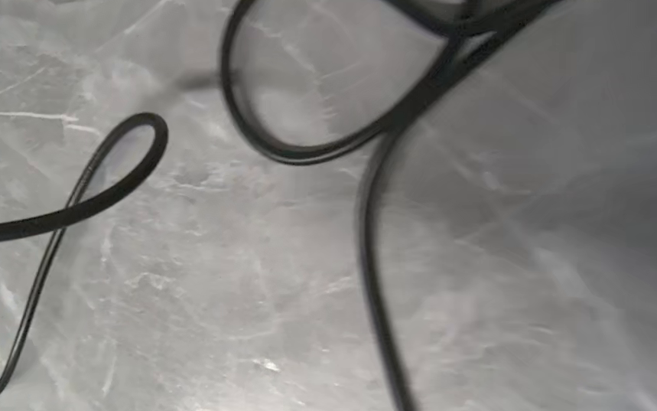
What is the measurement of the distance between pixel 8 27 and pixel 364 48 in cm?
19.1

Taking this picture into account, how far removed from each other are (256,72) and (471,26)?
0.075 metres

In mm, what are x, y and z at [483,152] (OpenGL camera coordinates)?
(46, 14, -182)

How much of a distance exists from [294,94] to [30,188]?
0.149 m

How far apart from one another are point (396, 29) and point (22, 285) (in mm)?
211

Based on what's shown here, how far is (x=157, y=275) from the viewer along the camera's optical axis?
21.8 cm

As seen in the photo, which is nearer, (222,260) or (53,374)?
(222,260)

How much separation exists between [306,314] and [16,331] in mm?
169

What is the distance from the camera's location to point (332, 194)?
19.6 centimetres

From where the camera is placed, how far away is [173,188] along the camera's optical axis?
0.217 metres

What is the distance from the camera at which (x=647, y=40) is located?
172 mm

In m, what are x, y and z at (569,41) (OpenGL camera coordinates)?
(0.066, 0.042, -0.177)

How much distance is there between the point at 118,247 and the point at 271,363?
0.293 feet

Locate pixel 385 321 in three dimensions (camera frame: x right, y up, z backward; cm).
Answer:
(1.9, -3.9, -18.8)

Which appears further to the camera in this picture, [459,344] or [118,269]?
[118,269]

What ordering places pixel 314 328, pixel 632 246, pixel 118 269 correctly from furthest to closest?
pixel 118 269
pixel 314 328
pixel 632 246

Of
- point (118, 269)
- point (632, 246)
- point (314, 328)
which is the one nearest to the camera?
point (632, 246)

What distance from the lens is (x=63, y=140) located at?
0.783 feet

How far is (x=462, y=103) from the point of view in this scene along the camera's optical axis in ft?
0.607

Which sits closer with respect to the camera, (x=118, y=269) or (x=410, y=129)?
(x=410, y=129)

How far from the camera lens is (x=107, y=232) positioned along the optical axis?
228 millimetres

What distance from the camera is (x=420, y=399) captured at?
18.4 centimetres

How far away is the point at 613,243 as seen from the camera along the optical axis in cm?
17.1
